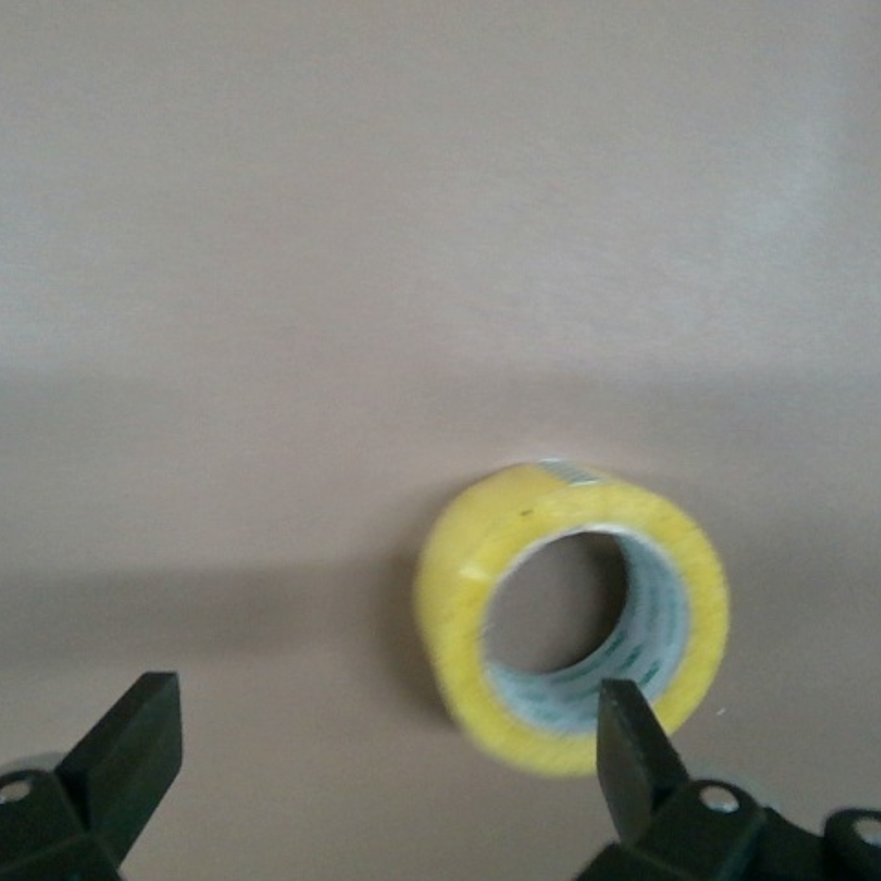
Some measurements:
The gripper's remaining advance to be level with the yellowish tape roll located at <533, 720> is 0.085 m.
In the eye-in-hand camera, the up/down gap between the gripper's aim and the yellowish tape roll located at <533, 720> is 0.042 m down.
The lateral offset of the yellowish tape roll located at <533, 720> from the gripper fingertips is 0.045 m to the right.
